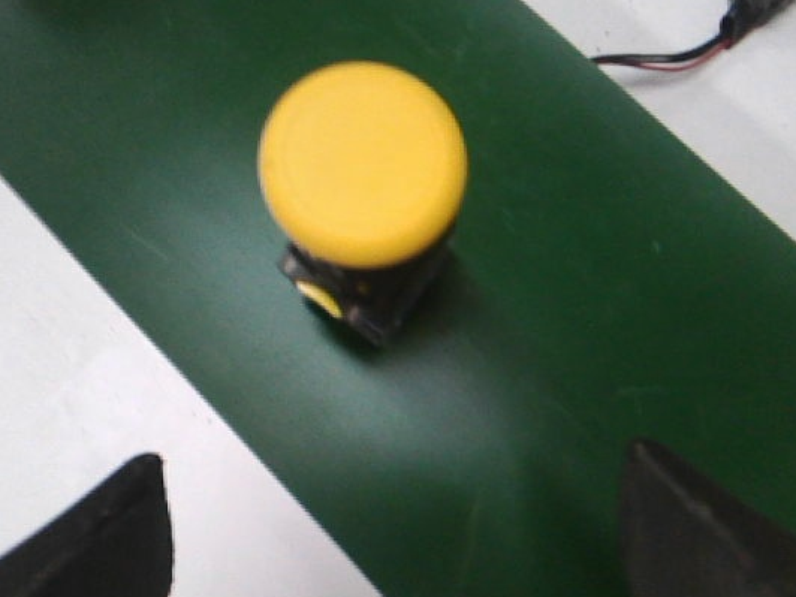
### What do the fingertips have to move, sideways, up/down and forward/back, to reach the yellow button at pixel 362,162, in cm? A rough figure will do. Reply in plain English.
Go 1 centimeter left, 5 centimeters up and 2 centimeters forward.

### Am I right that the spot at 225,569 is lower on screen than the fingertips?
Yes.

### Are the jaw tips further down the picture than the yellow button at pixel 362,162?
Yes.

